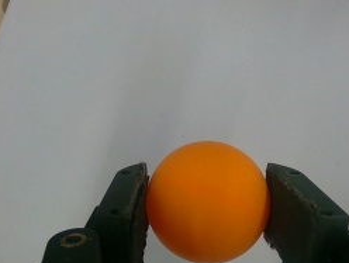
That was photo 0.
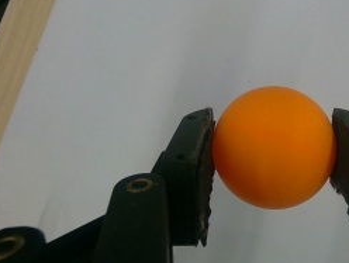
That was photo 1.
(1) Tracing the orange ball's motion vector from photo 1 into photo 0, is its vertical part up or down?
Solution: Down.
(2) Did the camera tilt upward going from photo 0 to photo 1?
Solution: No.
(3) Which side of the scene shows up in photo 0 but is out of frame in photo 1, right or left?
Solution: Right.
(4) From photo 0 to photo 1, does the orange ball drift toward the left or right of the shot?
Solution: Right.
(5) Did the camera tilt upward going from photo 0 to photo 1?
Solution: No.
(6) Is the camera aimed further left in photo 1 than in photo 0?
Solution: Yes.
